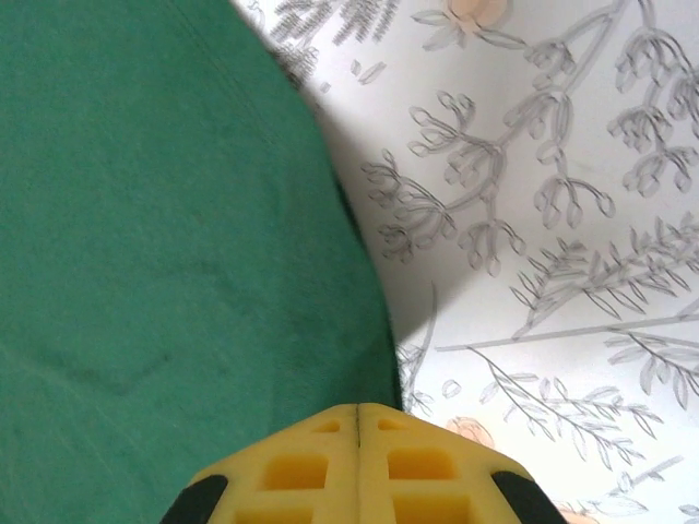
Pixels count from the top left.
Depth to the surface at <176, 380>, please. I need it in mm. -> 199 mm, roughly.
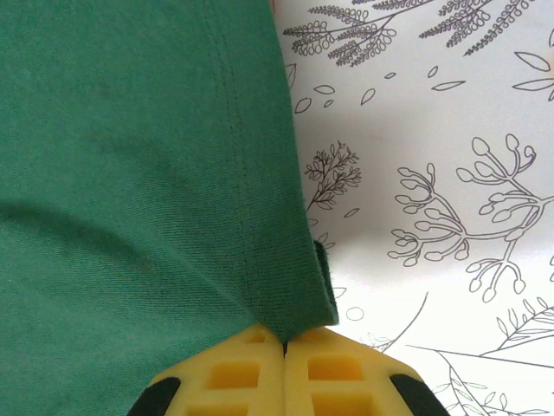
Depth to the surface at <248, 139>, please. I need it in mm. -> 110 mm, roughly.
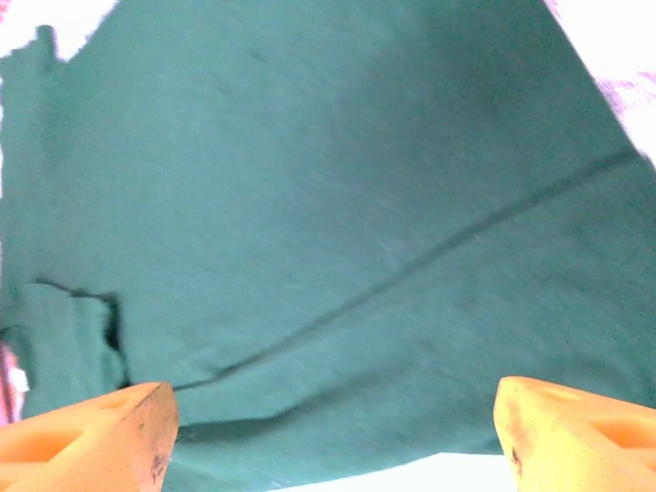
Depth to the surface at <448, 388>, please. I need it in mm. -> 181 mm, roughly.
